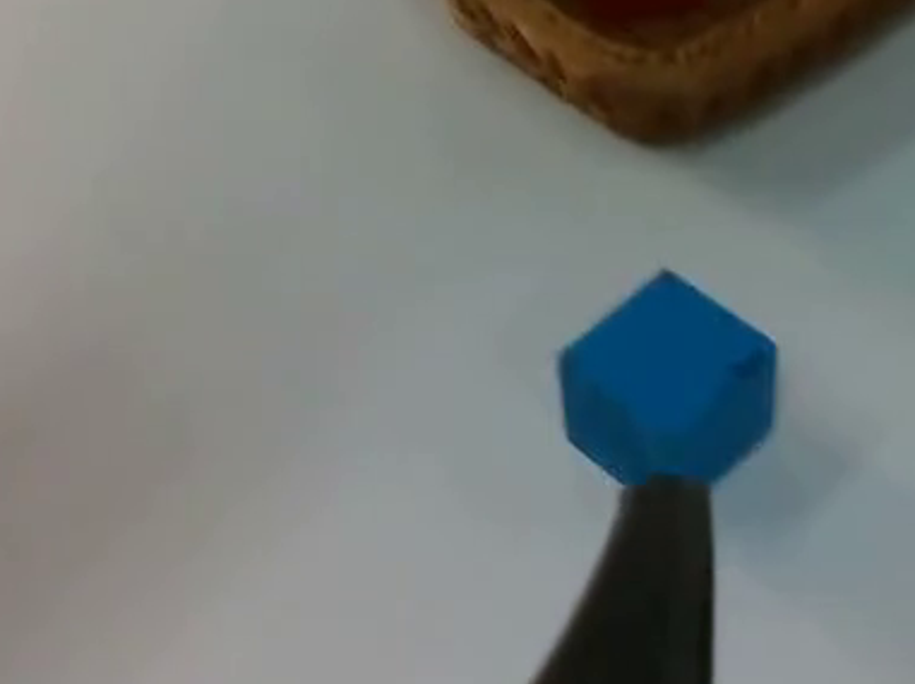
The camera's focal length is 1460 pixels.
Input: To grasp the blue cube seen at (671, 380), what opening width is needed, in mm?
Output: 69mm
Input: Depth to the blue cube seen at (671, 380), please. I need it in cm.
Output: 44.2cm
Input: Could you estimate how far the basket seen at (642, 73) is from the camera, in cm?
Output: 51.9cm
